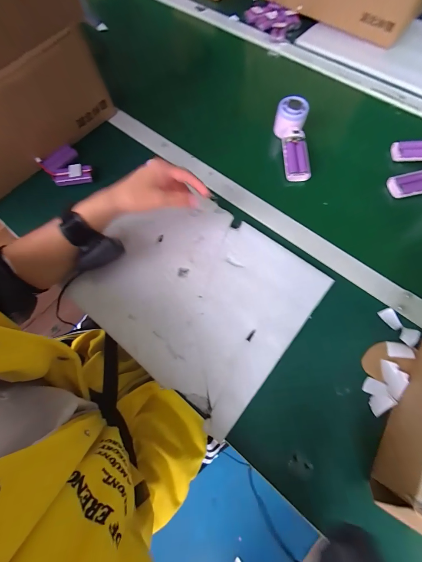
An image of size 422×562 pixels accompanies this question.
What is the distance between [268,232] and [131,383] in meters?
0.37

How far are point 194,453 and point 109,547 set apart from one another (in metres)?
0.23

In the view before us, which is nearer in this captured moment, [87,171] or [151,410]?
[151,410]

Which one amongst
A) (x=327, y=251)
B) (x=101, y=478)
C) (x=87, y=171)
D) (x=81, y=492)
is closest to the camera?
(x=81, y=492)

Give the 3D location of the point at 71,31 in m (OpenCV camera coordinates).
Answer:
(-0.212, -0.381, 0.379)

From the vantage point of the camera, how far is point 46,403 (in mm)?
303

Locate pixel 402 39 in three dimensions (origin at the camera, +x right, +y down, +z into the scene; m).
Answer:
(0.473, -0.598, 0.616)

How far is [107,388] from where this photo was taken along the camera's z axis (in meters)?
0.43

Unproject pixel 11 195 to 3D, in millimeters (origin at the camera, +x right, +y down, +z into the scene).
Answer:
(-375, -162, 469)

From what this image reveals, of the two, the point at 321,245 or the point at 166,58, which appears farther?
the point at 166,58

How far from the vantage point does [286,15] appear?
63.1 cm

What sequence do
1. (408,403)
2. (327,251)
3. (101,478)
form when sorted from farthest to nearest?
(327,251) > (408,403) > (101,478)

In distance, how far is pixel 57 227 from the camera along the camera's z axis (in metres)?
0.34

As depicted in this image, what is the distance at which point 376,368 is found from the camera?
0.34m

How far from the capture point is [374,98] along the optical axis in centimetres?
55.6

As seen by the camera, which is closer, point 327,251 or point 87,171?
point 327,251

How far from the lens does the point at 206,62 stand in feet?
2.78

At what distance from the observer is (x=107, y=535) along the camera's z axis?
0.671 ft

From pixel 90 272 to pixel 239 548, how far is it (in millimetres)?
1013

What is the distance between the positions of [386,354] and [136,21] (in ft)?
4.01

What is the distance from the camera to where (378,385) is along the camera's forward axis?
13.24 inches

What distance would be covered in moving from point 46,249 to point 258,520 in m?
1.07

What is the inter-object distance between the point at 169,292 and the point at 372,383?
0.31 meters
